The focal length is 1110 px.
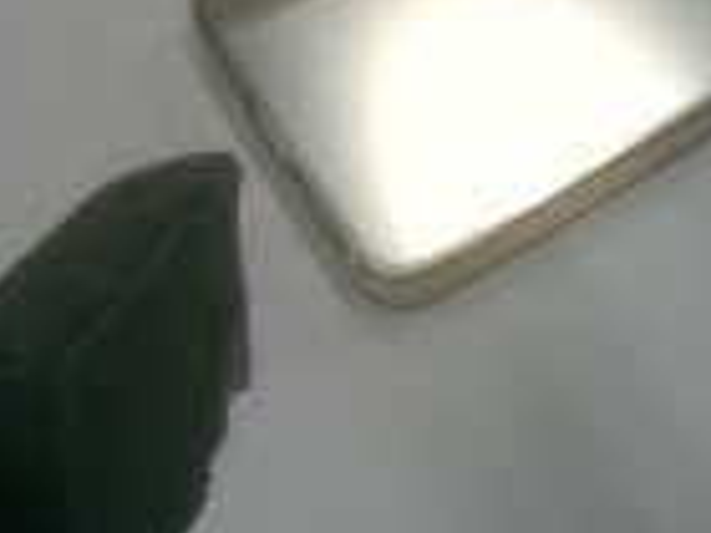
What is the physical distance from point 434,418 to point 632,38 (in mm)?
84

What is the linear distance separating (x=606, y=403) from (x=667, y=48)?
0.240ft

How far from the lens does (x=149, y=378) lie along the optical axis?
81mm

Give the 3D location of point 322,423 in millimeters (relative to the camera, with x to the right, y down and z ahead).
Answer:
(-4, 24, 181)

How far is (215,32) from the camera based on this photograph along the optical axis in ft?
0.717

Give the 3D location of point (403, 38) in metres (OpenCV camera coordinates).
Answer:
(0.010, -0.045, 0.213)

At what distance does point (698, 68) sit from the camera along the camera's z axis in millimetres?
203

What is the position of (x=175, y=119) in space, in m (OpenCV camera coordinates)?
(-0.033, -0.028, 0.211)

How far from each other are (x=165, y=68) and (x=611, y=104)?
8.6cm

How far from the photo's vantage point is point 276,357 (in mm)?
187

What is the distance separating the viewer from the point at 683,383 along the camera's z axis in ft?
0.576

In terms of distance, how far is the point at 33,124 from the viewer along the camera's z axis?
0.704 ft

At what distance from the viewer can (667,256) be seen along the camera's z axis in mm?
186

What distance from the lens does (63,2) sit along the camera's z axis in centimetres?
22.8

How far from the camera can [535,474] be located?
17.3cm

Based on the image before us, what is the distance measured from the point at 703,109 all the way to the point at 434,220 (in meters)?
0.055
